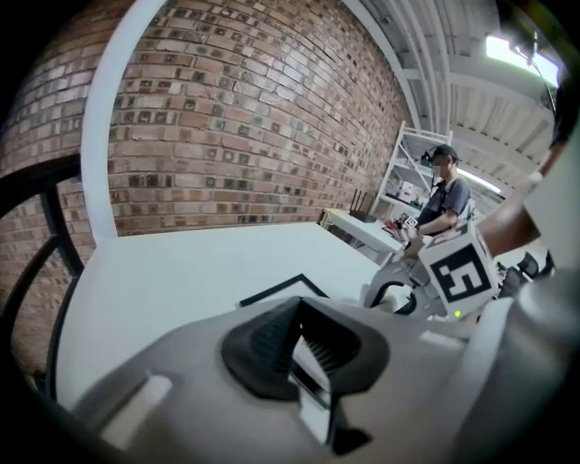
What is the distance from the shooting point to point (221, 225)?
2.172ft

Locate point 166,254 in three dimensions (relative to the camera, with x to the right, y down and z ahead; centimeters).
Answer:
(-29.3, 5.5, 24.7)

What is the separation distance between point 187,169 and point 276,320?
64.6 centimetres

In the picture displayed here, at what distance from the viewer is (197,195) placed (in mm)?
526

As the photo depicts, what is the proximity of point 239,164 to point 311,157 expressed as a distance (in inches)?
17.07

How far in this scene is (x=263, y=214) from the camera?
777 millimetres

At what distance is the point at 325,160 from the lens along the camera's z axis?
2.783 feet

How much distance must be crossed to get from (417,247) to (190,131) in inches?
28.97

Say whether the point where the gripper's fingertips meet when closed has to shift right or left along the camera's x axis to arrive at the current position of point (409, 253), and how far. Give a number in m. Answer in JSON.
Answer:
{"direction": "right", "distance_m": 0.147}

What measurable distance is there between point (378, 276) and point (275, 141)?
701mm

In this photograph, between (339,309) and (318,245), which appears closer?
(339,309)

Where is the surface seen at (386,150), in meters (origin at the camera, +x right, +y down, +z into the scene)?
(1.042, -0.888, 1.223)

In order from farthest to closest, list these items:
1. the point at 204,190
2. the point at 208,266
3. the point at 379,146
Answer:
the point at 379,146 → the point at 204,190 → the point at 208,266

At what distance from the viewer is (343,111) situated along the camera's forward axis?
71.8 cm

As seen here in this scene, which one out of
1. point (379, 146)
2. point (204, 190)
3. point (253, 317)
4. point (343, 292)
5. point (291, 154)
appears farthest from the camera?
point (379, 146)

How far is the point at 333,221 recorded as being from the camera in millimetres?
996

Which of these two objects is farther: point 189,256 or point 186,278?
point 189,256

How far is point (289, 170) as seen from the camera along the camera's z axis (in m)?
0.738

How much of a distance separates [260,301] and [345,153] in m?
1.088

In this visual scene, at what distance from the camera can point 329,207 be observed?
1106 millimetres

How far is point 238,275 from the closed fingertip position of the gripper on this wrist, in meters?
0.207

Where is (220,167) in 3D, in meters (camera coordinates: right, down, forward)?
(-0.318, -0.278, 0.530)

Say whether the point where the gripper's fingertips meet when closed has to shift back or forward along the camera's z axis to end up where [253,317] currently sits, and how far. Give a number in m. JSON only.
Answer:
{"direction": "back", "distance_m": 0.040}

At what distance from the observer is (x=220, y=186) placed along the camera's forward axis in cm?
57.0

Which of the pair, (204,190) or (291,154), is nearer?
(204,190)

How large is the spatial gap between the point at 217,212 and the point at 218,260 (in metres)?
0.416

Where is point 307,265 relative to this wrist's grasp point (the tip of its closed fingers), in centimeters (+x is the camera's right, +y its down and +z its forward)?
(3.2, 4.2, 25.7)
